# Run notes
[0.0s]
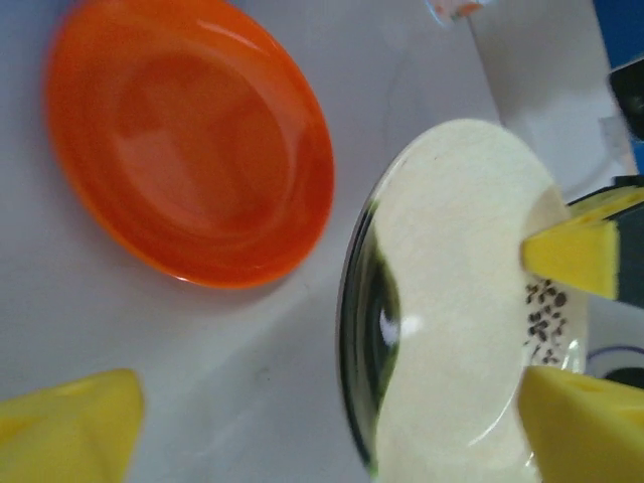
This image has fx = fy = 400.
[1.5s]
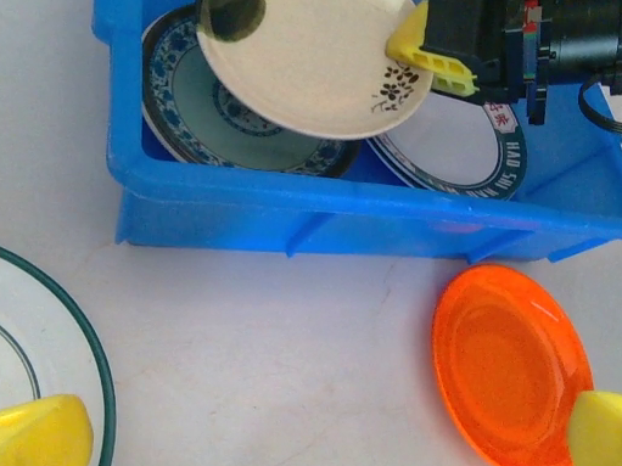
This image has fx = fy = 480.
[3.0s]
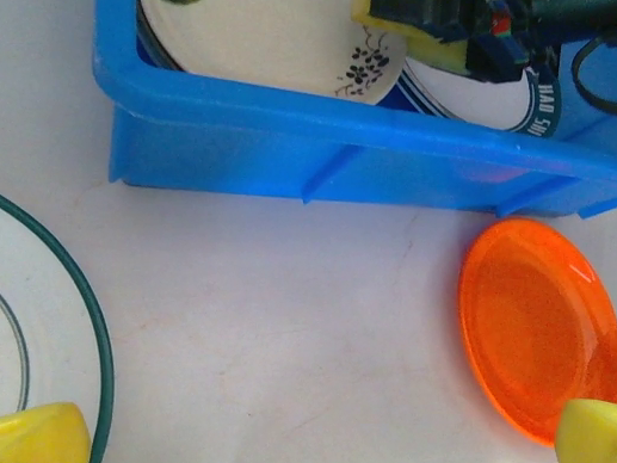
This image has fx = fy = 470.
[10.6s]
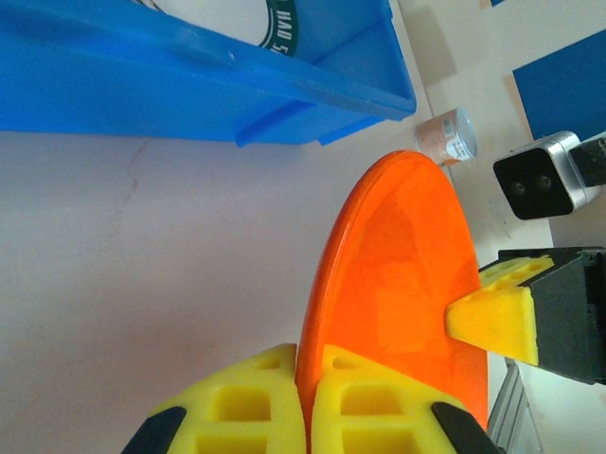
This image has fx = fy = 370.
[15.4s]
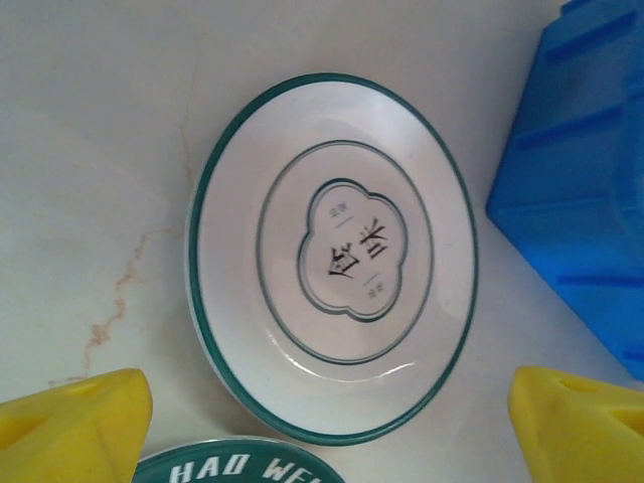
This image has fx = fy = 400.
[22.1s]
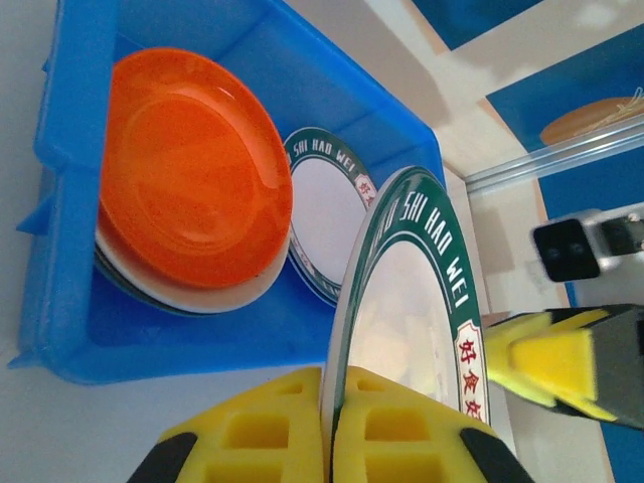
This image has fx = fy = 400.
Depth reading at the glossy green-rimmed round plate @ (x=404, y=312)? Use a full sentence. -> The estimated depth of the glossy green-rimmed round plate @ (x=404, y=312) from the camera is 6.5in.
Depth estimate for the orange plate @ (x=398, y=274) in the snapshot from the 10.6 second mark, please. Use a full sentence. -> The scene depth at the orange plate @ (x=398, y=274) in the snapshot from the 10.6 second mark is 6.0in.
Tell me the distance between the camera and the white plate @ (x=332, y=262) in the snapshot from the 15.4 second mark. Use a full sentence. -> The distance from the camera to the white plate @ (x=332, y=262) in the snapshot from the 15.4 second mark is 7.8in.
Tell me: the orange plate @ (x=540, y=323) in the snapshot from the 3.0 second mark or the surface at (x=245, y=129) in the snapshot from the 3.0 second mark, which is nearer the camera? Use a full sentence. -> Of the two, the orange plate @ (x=540, y=323) in the snapshot from the 3.0 second mark and the surface at (x=245, y=129) in the snapshot from the 3.0 second mark, the one nearest the camera is the surface at (x=245, y=129) in the snapshot from the 3.0 second mark.
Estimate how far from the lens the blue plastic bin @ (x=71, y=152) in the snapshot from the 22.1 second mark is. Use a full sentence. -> In camera coordinates, the blue plastic bin @ (x=71, y=152) in the snapshot from the 22.1 second mark has a depth of 5.5in.
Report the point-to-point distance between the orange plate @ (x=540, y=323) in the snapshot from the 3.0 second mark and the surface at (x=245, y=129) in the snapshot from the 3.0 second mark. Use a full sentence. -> A straight line from the orange plate @ (x=540, y=323) in the snapshot from the 3.0 second mark to the surface at (x=245, y=129) in the snapshot from the 3.0 second mark would be 10.1in long.
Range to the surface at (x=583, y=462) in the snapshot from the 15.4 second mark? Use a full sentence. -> The surface at (x=583, y=462) in the snapshot from the 15.4 second mark appears at a camera distance of 2.7in.
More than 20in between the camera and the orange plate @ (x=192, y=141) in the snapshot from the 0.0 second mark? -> nope
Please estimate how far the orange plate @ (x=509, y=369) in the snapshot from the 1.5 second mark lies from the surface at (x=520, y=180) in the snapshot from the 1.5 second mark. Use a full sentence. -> Taking depth into account, the orange plate @ (x=509, y=369) in the snapshot from the 1.5 second mark and the surface at (x=520, y=180) in the snapshot from the 1.5 second mark are 6.1in apart.
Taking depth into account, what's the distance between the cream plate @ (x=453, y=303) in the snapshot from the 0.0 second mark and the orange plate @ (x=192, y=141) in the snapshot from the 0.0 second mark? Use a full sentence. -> The direct distance between the cream plate @ (x=453, y=303) in the snapshot from the 0.0 second mark and the orange plate @ (x=192, y=141) in the snapshot from the 0.0 second mark works out to 5.6in.
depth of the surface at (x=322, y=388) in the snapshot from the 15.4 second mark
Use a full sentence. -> The surface at (x=322, y=388) in the snapshot from the 15.4 second mark sits 7.4in from the camera.
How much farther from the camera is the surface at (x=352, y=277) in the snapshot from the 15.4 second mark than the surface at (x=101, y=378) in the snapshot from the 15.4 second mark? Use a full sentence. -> The difference in camera distance, the surface at (x=352, y=277) in the snapshot from the 15.4 second mark minus the surface at (x=101, y=378) in the snapshot from the 15.4 second mark, is 4.7in.
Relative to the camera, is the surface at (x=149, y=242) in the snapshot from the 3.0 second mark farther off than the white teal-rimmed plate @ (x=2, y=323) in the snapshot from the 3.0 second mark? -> yep
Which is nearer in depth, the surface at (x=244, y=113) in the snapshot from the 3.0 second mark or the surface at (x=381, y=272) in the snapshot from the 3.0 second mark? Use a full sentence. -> Between the surface at (x=381, y=272) in the snapshot from the 3.0 second mark and the surface at (x=244, y=113) in the snapshot from the 3.0 second mark, the nearer to the camera turns out to be the surface at (x=244, y=113) in the snapshot from the 3.0 second mark.
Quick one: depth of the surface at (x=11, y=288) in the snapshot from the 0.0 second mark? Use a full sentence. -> The distance from the camera to the surface at (x=11, y=288) in the snapshot from the 0.0 second mark is 5.5in.
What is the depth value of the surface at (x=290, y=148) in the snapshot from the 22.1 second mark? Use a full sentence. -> The depth of the surface at (x=290, y=148) in the snapshot from the 22.1 second mark is 13.9in.
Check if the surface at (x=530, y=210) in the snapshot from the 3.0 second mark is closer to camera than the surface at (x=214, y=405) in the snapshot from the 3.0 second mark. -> nope
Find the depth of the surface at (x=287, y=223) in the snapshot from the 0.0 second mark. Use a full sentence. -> The range from the camera to the surface at (x=287, y=223) in the snapshot from the 0.0 second mark is 8.8in.
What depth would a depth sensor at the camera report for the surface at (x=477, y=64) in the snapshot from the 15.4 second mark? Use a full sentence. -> The distance between the lens and the surface at (x=477, y=64) in the snapshot from the 15.4 second mark is 11.6in.
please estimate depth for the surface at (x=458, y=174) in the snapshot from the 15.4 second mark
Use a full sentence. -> Looking through the camera, the surface at (x=458, y=174) in the snapshot from the 15.4 second mark is about 9.5in away.
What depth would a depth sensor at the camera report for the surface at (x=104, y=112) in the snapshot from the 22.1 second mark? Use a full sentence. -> By my estimate, the surface at (x=104, y=112) in the snapshot from the 22.1 second mark is 6.0in from the camera.
